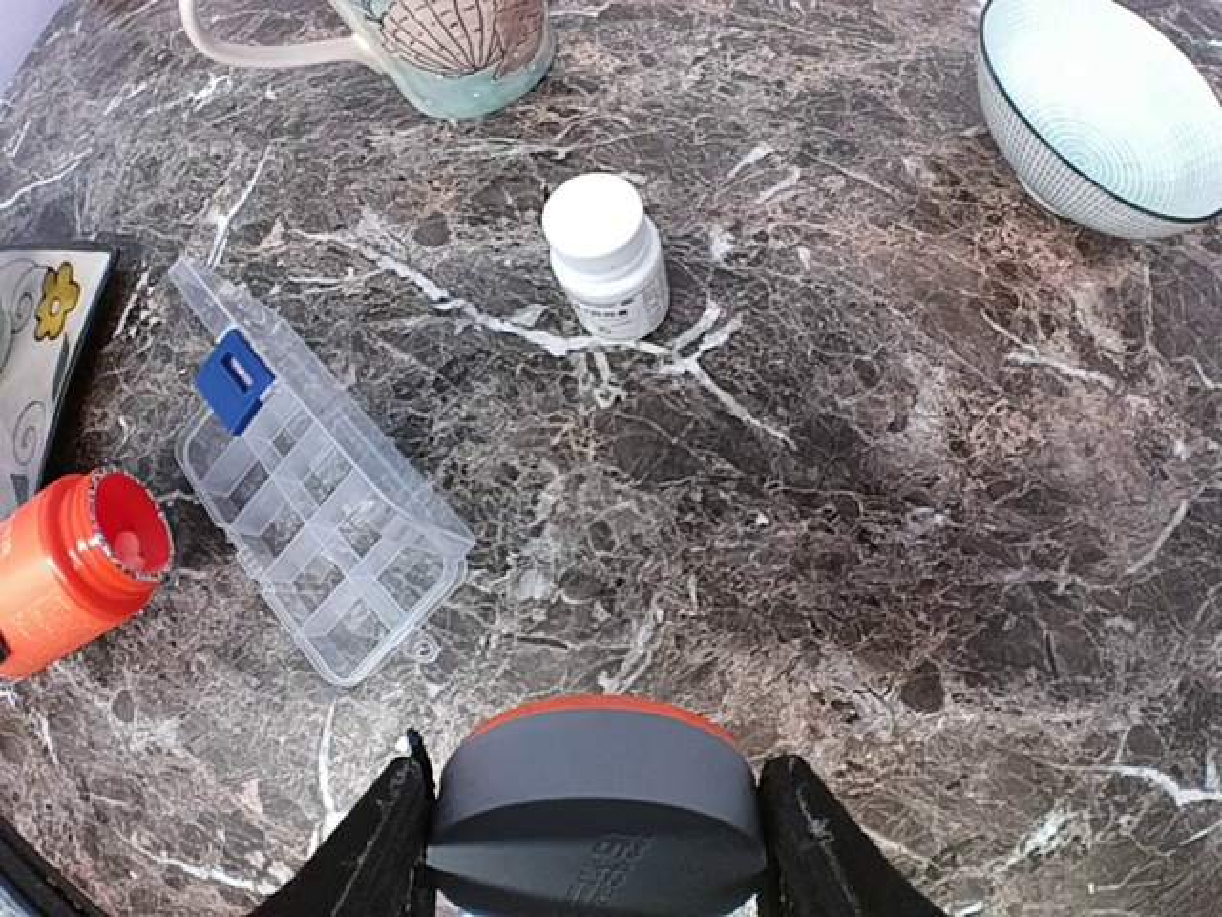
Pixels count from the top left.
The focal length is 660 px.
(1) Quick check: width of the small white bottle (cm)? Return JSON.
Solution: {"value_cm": 3}
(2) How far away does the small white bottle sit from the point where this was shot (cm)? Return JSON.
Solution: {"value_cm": 17}
